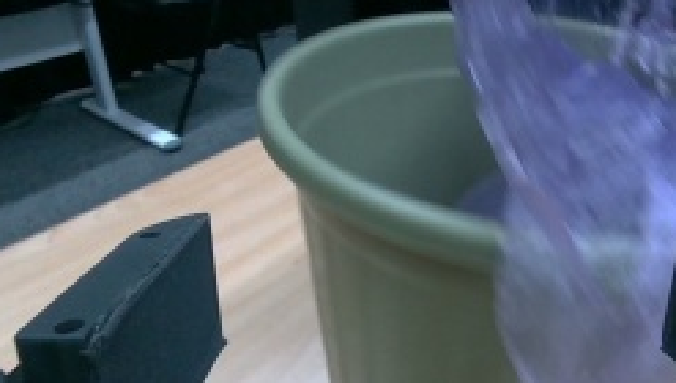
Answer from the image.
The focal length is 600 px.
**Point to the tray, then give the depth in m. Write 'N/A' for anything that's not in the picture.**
N/A

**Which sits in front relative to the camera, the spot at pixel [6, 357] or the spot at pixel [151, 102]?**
The spot at pixel [6, 357].

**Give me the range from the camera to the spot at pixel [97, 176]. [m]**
Approximately 1.83 m.

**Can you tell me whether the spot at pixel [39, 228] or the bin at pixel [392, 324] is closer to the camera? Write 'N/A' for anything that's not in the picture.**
The bin at pixel [392, 324].

